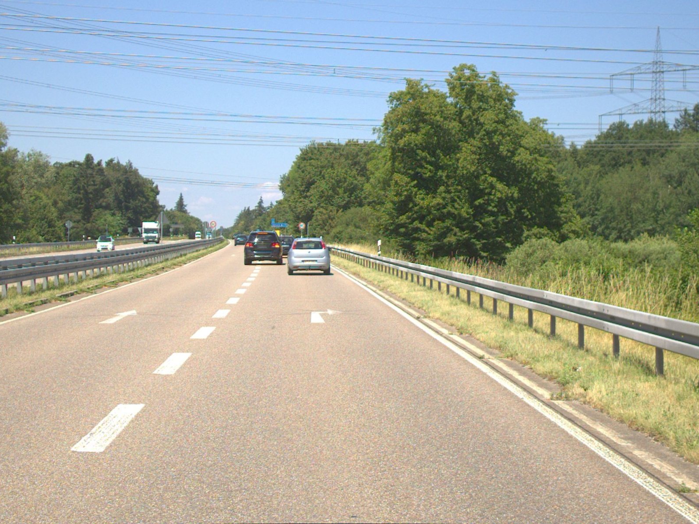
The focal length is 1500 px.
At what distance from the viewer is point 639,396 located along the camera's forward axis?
1317 cm

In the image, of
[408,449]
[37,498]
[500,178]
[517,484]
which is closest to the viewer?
[37,498]

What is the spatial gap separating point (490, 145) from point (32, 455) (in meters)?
67.8

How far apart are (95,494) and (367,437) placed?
307cm

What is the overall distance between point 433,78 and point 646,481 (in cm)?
7126

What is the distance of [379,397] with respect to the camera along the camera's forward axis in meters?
14.3

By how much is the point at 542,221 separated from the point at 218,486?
71020 mm

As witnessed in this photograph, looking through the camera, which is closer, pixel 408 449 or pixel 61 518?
pixel 61 518

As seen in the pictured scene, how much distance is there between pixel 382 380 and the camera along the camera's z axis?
52.3 ft

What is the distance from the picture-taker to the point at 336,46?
5773 centimetres

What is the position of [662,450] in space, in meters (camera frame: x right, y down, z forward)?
(2.26, 1.35, 10.85)

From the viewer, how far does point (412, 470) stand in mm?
9832

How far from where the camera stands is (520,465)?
10.0 m

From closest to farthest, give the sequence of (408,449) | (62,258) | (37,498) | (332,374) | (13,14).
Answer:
(37,498) → (408,449) → (332,374) → (62,258) → (13,14)

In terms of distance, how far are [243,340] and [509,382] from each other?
6822 millimetres

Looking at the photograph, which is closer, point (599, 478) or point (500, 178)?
point (599, 478)

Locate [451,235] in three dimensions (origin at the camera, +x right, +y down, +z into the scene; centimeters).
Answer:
(528, -137, 7758)

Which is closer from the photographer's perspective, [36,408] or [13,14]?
[36,408]

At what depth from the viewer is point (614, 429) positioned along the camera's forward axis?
39.1 ft

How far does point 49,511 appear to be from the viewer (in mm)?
8314

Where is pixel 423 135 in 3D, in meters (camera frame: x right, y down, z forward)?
(3.88, -6.61, 78.69)

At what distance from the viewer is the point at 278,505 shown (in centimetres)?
852

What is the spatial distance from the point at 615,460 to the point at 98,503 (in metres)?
3.69
